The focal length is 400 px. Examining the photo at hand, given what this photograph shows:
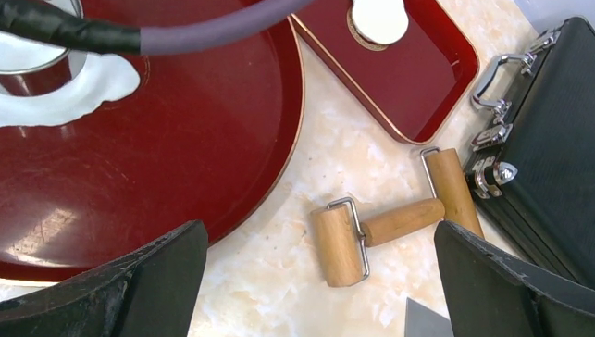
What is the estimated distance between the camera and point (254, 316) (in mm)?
298

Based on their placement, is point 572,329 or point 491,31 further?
point 491,31

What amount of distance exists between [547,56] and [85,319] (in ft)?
1.70

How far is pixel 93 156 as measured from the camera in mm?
280

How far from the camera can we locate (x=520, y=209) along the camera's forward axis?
365 millimetres

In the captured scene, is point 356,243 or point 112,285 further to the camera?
point 356,243

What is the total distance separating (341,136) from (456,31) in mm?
200

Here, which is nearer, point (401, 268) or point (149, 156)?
point (149, 156)

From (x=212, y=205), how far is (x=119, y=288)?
0.703 feet

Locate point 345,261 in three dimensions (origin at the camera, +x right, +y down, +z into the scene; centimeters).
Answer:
(3.8, 7.3, 31.1)

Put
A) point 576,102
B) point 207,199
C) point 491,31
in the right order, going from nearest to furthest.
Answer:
point 207,199, point 576,102, point 491,31

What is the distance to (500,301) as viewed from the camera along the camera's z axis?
90 millimetres

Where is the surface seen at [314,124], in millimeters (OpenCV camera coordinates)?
(15, -39, 356)

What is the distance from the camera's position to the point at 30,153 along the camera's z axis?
0.871 feet

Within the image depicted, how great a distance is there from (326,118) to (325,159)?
3.9 cm

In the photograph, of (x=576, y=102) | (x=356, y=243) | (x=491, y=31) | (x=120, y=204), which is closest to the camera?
(x=120, y=204)

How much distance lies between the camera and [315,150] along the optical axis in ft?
1.15

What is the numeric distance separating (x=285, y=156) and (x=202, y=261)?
174mm

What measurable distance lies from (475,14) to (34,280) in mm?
519

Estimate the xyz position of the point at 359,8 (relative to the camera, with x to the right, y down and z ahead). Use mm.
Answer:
(63, -161, 401)

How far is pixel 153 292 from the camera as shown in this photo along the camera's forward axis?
0.10m

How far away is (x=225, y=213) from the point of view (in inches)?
12.03

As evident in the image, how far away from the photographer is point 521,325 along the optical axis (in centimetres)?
8.0
